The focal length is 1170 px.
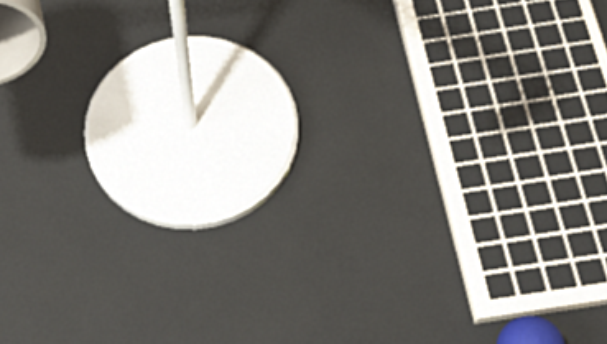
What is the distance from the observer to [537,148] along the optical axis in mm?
775

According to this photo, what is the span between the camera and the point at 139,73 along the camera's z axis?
79.5cm

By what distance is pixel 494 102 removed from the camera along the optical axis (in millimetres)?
793

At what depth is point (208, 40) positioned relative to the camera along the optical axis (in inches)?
31.82

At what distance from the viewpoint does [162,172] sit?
76.2 centimetres

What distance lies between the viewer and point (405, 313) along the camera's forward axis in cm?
74.0

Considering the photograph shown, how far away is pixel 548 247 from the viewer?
74.4 centimetres

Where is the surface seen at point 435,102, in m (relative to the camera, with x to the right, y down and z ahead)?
(0.087, -0.046, 0.791)

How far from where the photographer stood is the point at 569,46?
31.89 inches

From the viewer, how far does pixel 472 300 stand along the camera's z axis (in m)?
0.733
